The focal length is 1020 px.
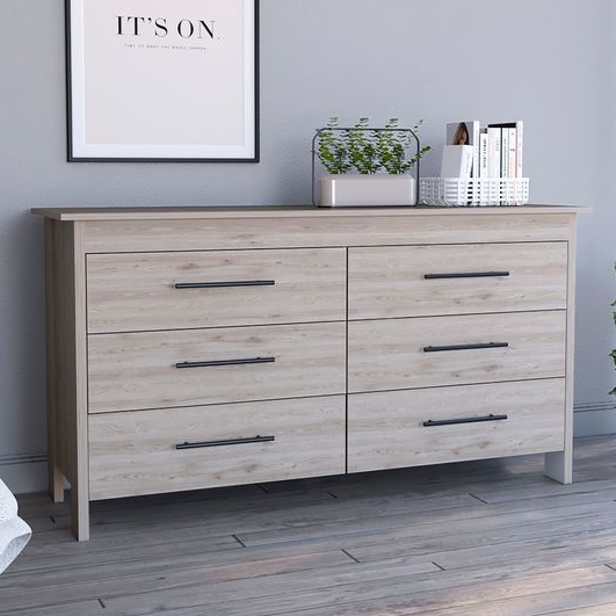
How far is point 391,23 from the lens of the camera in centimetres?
338

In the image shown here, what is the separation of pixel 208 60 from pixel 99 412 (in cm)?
117

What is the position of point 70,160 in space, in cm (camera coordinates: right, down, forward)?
(-71, -44, 305)

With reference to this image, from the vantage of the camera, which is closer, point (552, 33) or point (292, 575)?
point (292, 575)

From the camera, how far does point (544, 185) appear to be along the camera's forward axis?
3.65m

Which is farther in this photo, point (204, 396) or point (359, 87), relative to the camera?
point (359, 87)

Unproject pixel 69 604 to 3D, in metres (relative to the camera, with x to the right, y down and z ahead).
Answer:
(-0.53, 0.66, 2.32)

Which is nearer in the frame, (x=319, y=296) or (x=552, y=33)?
(x=319, y=296)

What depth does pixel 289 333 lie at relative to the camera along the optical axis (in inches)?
111

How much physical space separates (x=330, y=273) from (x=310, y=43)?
2.88ft

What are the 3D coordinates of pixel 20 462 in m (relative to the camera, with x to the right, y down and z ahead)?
(-0.87, 0.47, 3.13)

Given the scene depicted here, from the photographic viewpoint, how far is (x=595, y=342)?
3.80m

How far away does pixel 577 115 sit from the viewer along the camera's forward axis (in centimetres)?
367

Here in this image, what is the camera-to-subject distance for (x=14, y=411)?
3.11 m

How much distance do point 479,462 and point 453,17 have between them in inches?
59.4

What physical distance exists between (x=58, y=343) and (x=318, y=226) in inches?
32.5

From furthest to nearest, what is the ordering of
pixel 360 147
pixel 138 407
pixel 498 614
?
pixel 360 147 > pixel 138 407 > pixel 498 614

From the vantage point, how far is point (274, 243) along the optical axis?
109 inches

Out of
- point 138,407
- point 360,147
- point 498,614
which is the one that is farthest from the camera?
point 360,147

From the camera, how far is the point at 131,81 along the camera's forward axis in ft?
10.1

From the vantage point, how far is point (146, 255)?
2656 mm

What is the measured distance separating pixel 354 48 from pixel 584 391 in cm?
152

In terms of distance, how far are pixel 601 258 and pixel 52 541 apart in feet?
7.18
